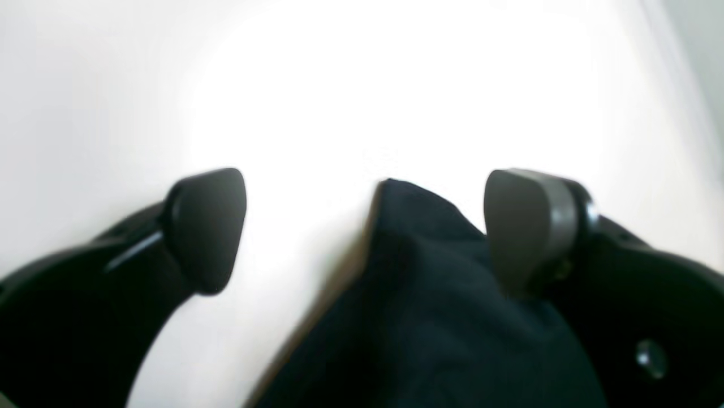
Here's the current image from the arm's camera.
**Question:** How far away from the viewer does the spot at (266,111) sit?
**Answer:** 0.149 meters

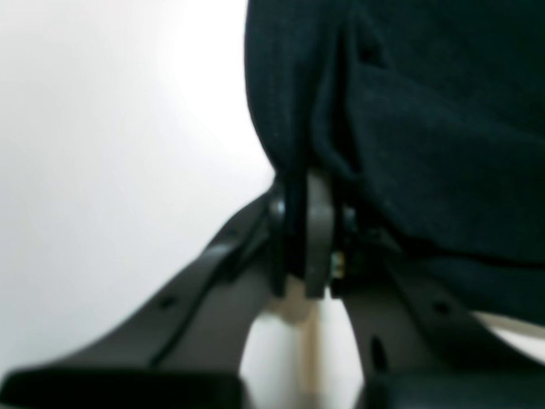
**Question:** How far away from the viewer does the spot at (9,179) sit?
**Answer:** 0.114 meters

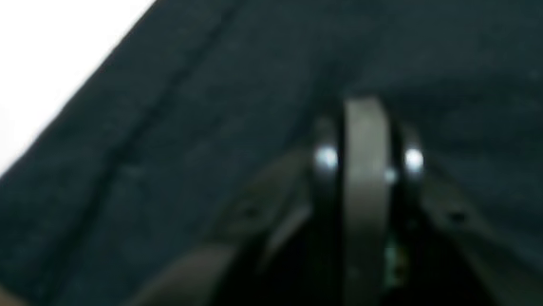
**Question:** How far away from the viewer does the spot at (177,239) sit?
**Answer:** 0.132 meters

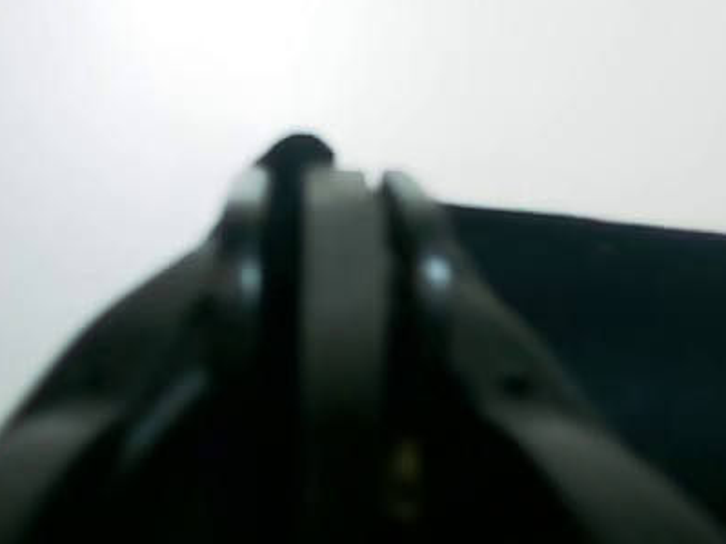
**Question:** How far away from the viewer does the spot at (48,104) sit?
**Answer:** 0.212 meters

